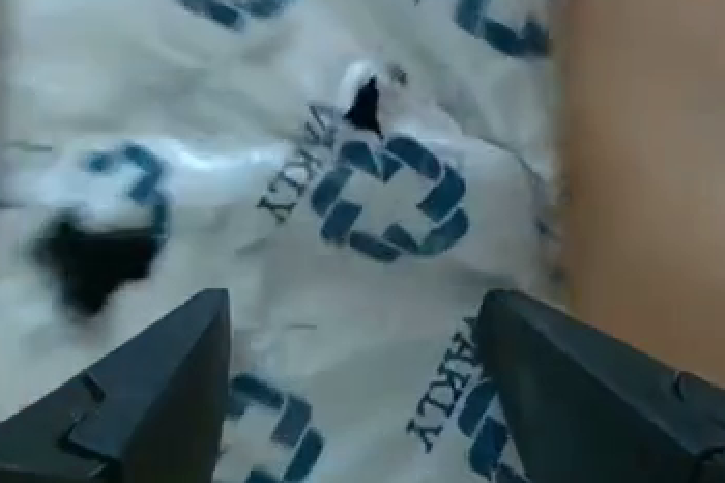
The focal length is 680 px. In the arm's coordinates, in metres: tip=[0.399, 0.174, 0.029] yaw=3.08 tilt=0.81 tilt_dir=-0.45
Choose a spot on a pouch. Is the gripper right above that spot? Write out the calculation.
Pouch: pixel (338, 152)
Going straight down, the gripper lands at: (477, 299)
Error right in the image ~ -0.028 m
Error up in the image ~ 0.028 m
Image right, in the arm's axes = (cos(yaw), sin(yaw)) = (cos(3.08), sin(3.08)) = (-0.998, 0.062)
Image up, in the arm's axes = (-sin(yaw), cos(yaw)) = (-0.062, -0.998)
Move = error right * image right + error up * image up = -0.028 * (-0.998, 0.062) + 0.028 * (-0.062, -0.998) = (0.026, -0.030) m
Target = tip + move = (0.399, 0.174) + (0.026, -0.030) = (0.425, 0.144) m
Distance to move = sqrt(0.026**2 + (-0.030)**2) = 0.040 m
Lined up (within 0.02 m)? 0.040 >= 0.02, so no
